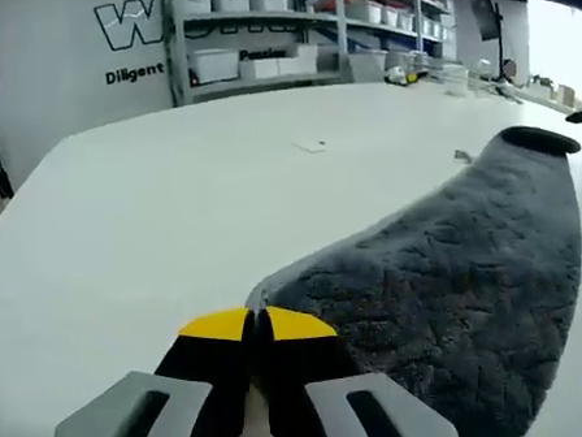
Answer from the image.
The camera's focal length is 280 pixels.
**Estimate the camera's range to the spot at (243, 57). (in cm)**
231.8 centimetres

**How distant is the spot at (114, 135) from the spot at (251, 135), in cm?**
35.6 centimetres

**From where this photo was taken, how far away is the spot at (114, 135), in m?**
0.519 metres

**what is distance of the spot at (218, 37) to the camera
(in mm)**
2084 millimetres

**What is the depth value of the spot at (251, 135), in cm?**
42.7 centimetres

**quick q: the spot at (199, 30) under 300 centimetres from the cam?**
yes

